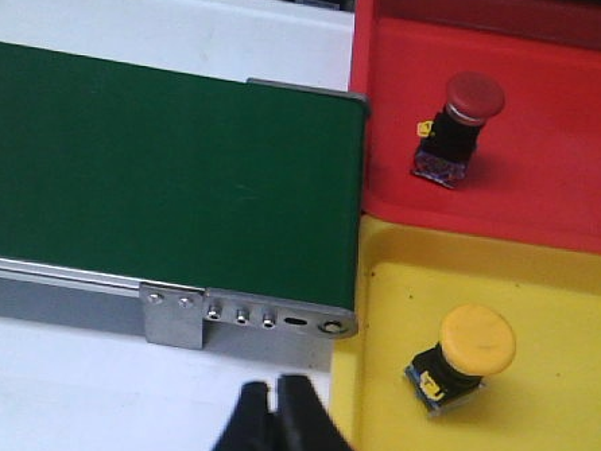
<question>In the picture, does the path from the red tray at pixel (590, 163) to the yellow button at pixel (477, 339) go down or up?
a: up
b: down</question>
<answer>b</answer>
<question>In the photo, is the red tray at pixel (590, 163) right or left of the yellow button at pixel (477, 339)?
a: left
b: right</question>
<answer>b</answer>
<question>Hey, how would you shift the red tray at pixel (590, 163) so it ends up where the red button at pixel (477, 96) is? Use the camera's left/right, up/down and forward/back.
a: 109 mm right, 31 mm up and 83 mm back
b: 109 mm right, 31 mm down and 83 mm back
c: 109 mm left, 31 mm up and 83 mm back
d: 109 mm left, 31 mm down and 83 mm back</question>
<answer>c</answer>
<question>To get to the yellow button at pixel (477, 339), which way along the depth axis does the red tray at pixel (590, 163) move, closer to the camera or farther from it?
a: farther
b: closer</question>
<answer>b</answer>
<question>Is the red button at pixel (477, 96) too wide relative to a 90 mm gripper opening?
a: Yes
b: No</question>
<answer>b</answer>
